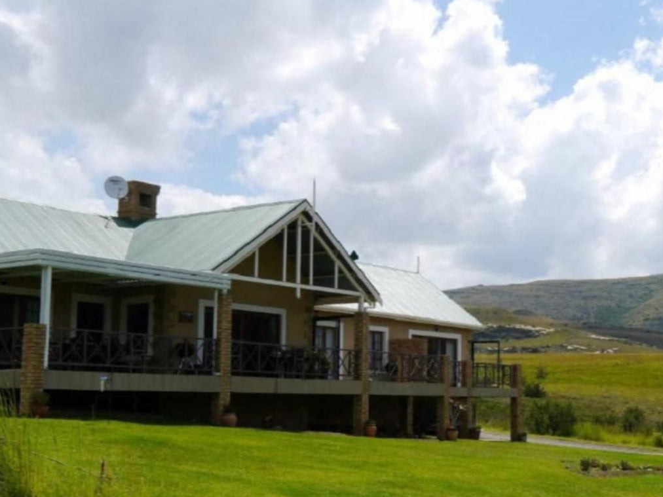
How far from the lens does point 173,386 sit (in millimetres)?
23503

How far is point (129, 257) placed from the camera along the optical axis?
28870mm

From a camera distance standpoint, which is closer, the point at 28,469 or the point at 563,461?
the point at 28,469

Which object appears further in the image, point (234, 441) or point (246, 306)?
point (246, 306)

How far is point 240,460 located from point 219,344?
808 centimetres

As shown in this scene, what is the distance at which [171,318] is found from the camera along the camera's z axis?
87.4 ft

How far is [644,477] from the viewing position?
2242 centimetres

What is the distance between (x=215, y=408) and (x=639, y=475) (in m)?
9.45

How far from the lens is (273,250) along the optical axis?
29377mm

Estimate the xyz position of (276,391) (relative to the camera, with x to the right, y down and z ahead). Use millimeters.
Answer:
(-1371, 3538, 26742)

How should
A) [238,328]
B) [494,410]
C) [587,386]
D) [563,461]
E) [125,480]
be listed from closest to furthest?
1. [125,480]
2. [563,461]
3. [238,328]
4. [494,410]
5. [587,386]

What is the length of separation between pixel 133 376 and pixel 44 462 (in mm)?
11153

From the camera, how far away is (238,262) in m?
26.4

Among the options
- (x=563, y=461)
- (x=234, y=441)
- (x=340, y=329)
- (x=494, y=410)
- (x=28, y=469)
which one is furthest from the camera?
(x=494, y=410)

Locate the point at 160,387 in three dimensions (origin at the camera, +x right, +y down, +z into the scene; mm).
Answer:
(-3674, 3004, 23185)

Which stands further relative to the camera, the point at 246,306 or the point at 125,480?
the point at 246,306

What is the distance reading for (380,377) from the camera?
108 ft

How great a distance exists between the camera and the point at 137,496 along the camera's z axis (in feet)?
36.2

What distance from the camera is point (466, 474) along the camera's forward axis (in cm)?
1922

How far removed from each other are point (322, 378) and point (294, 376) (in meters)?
0.96

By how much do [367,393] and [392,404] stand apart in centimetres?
528

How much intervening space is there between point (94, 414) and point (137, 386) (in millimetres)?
1187

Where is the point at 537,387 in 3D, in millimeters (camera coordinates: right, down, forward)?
(11511, 7804, 60689)
